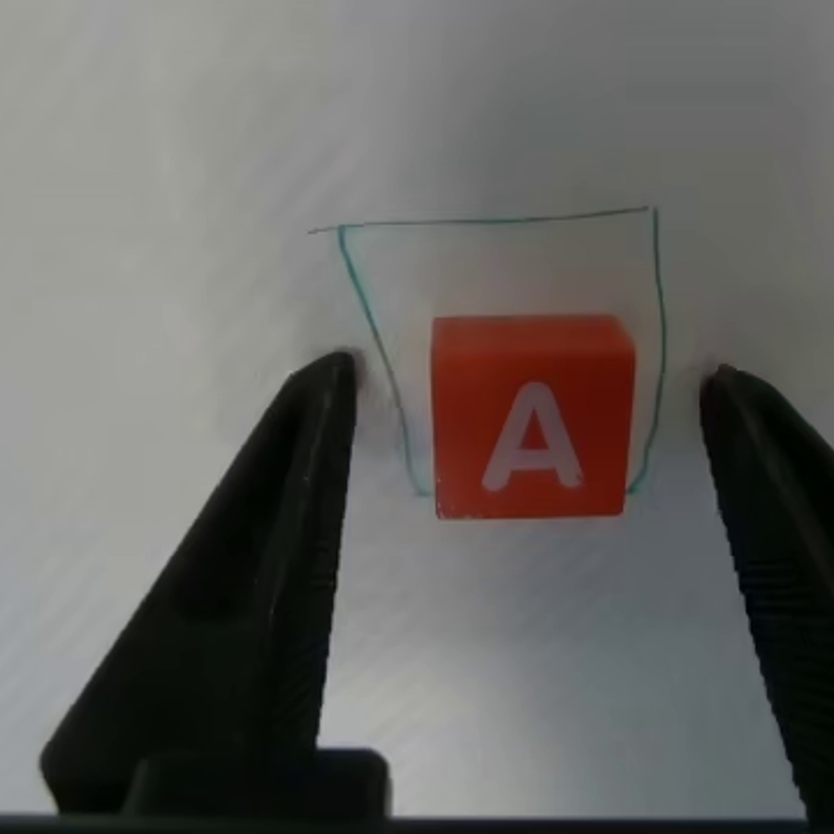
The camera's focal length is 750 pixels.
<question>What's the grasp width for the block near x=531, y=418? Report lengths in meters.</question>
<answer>0.029 m.</answer>
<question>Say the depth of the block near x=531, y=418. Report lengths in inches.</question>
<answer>4.3 in.</answer>
